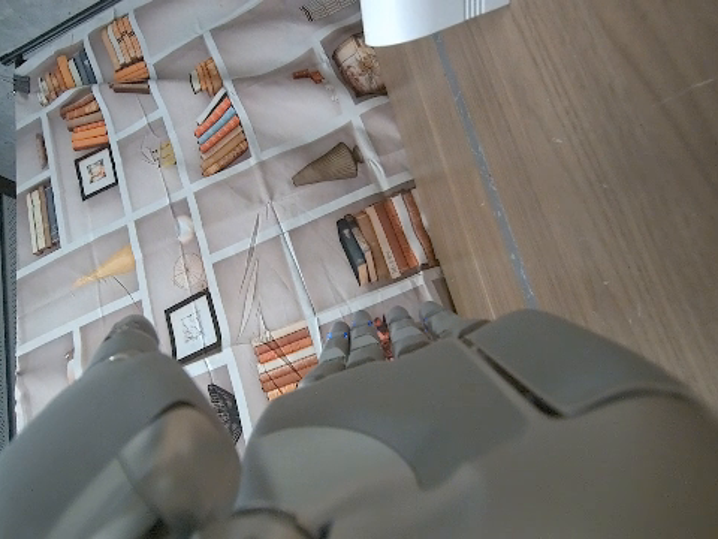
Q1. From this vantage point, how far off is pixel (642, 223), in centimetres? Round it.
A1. 18 centimetres

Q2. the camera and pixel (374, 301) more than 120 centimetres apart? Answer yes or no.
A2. no

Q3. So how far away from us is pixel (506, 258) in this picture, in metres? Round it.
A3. 0.33 metres

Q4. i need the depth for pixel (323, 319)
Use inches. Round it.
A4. 22 inches

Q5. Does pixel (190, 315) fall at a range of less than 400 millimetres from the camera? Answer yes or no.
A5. no

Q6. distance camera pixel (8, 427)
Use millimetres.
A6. 996 millimetres

